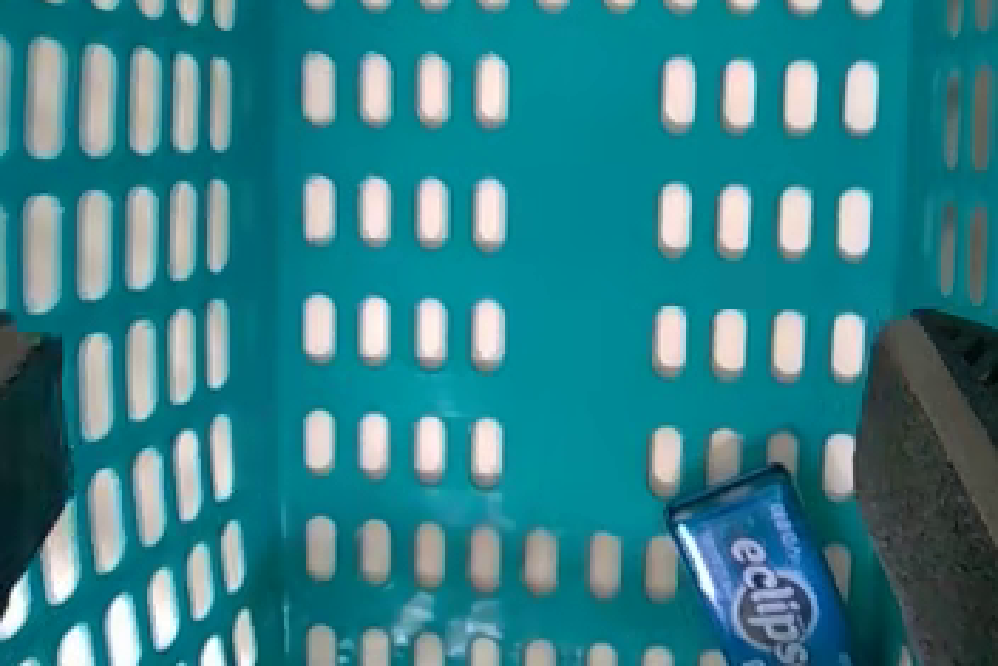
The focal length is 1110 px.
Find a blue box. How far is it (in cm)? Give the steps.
Location: (744, 534)
Opposite edges: (718, 631), (831, 585)
Apparent span = √((831 − 718)² + (631 − 585)²) = 122 px
Real span ≈ 3.6 cm
Distance = focal length × real span / apparent span = 1110 × 3.6 / 122 = 32.8 cm
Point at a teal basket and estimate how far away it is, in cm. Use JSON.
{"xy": [460, 24], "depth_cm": 33.6}
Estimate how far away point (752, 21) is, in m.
0.329
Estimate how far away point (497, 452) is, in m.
0.351
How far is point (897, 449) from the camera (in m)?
0.109
